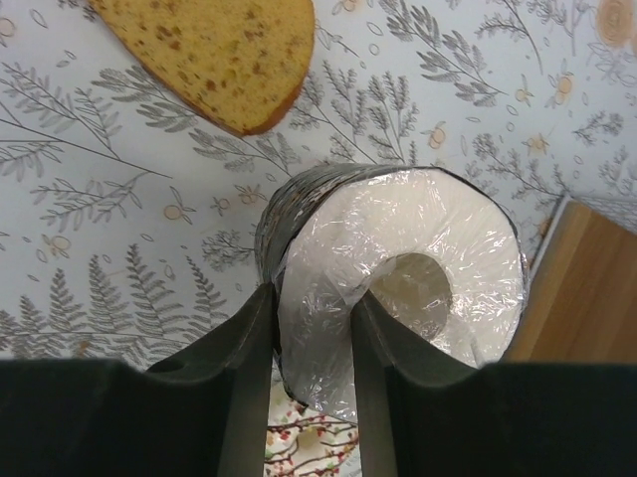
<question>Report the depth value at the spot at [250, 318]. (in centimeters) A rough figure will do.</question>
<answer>~11 cm</answer>
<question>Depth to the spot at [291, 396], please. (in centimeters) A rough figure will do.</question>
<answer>~14 cm</answer>
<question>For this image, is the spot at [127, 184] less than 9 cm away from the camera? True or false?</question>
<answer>false</answer>
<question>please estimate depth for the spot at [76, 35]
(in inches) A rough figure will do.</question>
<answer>~7 in</answer>
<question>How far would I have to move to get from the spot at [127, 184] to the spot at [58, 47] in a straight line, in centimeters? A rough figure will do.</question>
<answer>~7 cm</answer>
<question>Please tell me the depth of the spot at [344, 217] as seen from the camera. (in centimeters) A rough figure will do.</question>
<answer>~13 cm</answer>
